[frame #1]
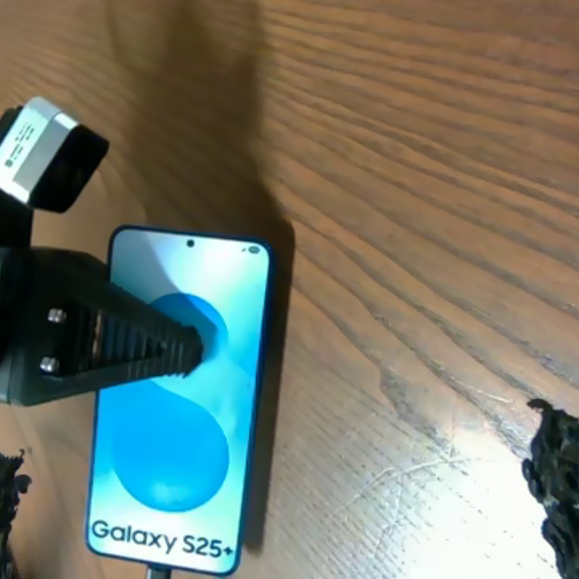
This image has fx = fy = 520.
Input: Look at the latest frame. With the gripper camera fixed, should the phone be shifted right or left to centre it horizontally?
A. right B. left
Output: A.
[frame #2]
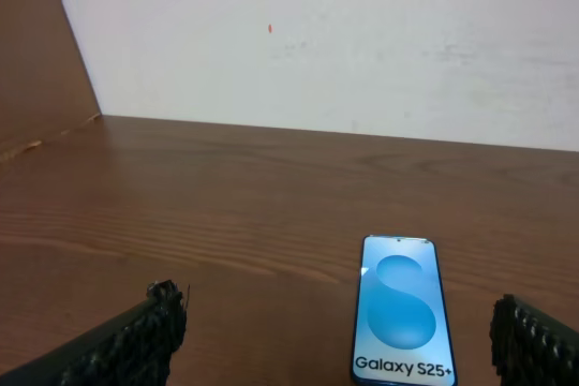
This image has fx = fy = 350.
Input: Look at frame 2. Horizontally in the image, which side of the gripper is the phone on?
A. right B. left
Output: A.
